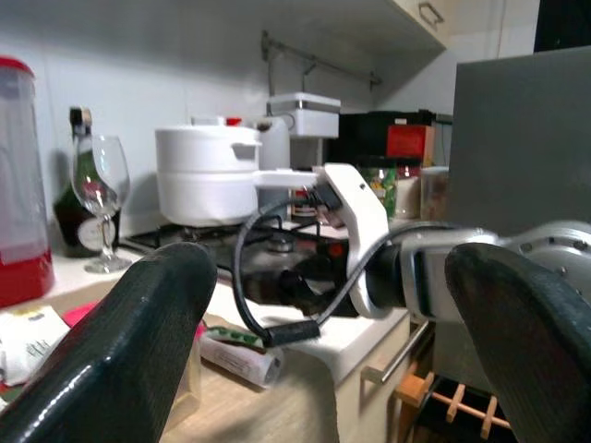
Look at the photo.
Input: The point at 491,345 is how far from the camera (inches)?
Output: Around 3.2 in.
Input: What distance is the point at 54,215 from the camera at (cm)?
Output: Around 60.9 cm.
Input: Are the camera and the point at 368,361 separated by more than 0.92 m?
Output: No.
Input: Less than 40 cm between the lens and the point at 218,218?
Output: No.
